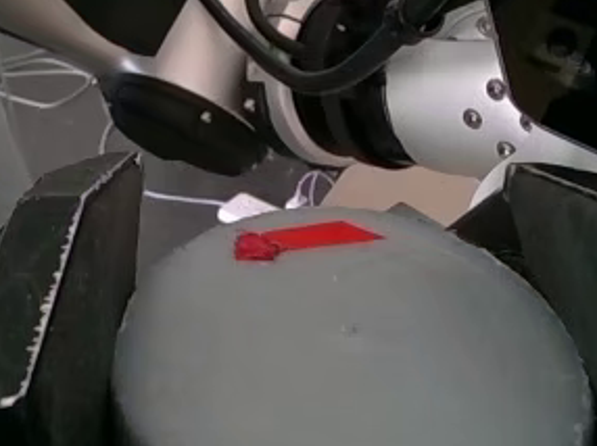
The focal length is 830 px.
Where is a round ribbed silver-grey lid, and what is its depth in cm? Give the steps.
Position in the image: (383, 392)
Opposite edges: (115, 393), (587, 393)
Apparent size = 587 − 115 = 472 px
Physical size ≈ 4.3 cm
Distance = focal length × physical size ÷ apparent size = 830 × 4.3 ÷ 472 = 7.6 cm
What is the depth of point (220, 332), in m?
0.080
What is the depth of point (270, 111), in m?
0.278
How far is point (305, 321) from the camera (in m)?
0.082
